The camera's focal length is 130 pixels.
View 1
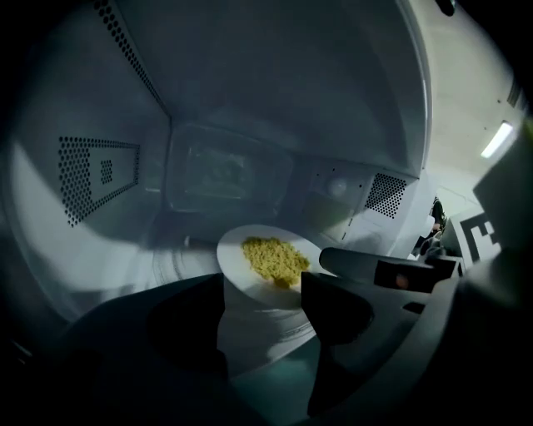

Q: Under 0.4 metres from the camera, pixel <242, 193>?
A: yes
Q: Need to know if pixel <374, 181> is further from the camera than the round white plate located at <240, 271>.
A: yes
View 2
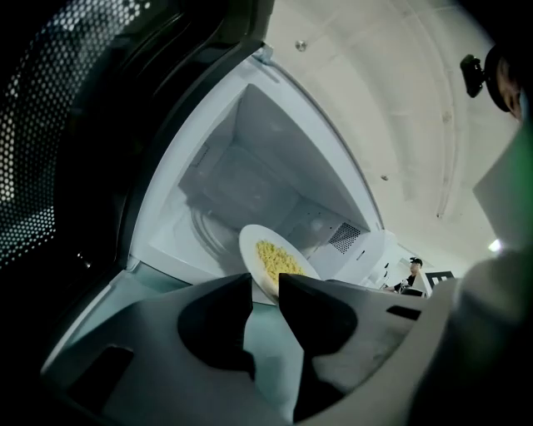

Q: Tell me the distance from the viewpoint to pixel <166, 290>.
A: 0.113 metres
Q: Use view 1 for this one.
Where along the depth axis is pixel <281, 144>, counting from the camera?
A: 0.254 metres
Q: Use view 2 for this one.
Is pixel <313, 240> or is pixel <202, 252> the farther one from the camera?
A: pixel <313, 240>
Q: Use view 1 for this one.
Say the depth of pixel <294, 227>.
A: 0.300 metres
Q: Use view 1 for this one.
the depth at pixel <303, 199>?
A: 0.282 metres
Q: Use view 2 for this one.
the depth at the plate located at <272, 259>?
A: 0.143 metres
